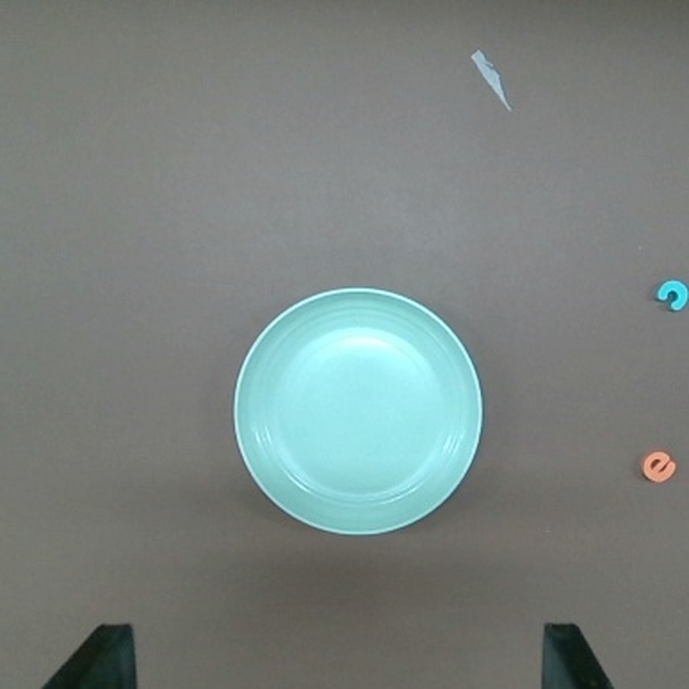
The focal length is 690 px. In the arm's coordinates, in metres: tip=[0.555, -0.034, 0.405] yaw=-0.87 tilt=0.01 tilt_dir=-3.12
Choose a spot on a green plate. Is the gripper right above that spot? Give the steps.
Green plate: at (356, 406)
Spot straight below the gripper: (375, 408)
Offset right in the picture ≈ -0.015 m
Offset up in the picture ≈ 0.001 m
Picture right, in the arm's axes = (cos(yaw), sin(yaw)) = (cos(-0.87), sin(-0.87)) = (0.645, -0.764)
Picture up, in the arm's axes = (-sin(yaw), cos(yaw)) = (0.764, 0.645)
Move = offset right × picture right + offset up × picture up = -0.015 × (0.645, -0.764) + 0.001 × (0.764, 0.645) = (-0.009, 0.012) m
Goal = tip + move = (0.555, -0.034) + (-0.009, 0.012) = (0.546, -0.022) m
Distance to move = √((-0.009)² + 0.012²) = 0.015 m
Lined up (within 0.02 m)? 0.015 < 0.02, so yes
